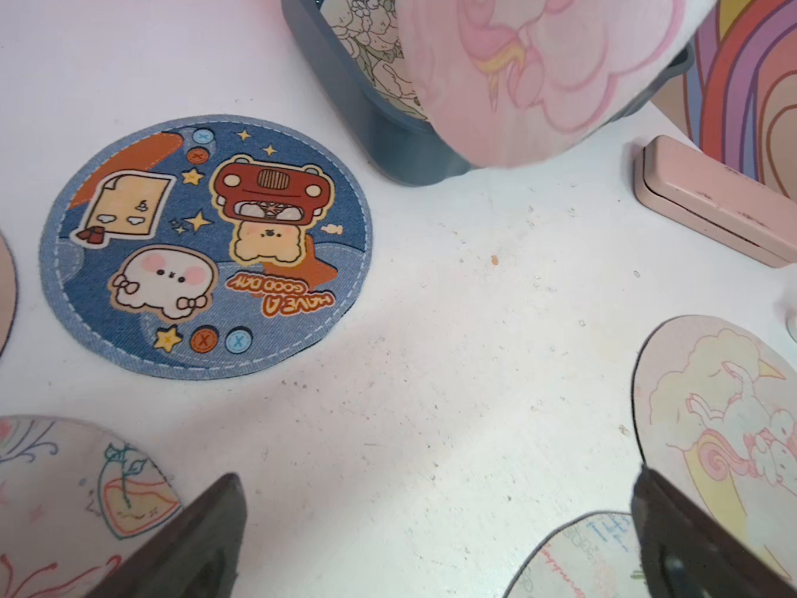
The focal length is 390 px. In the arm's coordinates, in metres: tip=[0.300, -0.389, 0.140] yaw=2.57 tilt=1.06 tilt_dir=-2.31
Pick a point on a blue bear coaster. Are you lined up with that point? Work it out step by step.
Blue bear coaster: at (207, 239)
Spot straight below the gripper: (360, 520)
Error right in the image ~ -0.108 m
Error up in the image ~ 0.138 m
Image right, in the arm's axes = (cos(yaw), sin(yaw)) = (cos(2.57), sin(2.57)) = (-0.841, 0.541)
Image up, in the arm's axes = (-sin(yaw), cos(yaw)) = (-0.541, -0.841)
Move = error right * image right + error up * image up = -0.108 * (-0.841, 0.541) + 0.138 * (-0.541, -0.841) = (0.016, -0.174) m
Goal = tip + move = (0.300, -0.389) + (0.016, -0.174) = (0.316, -0.563) m
Distance to move = sqrt(0.016**2 + (-0.174)**2) = 0.175 m
Lined up (within 0.02 m)? 0.175 >= 0.02, so no
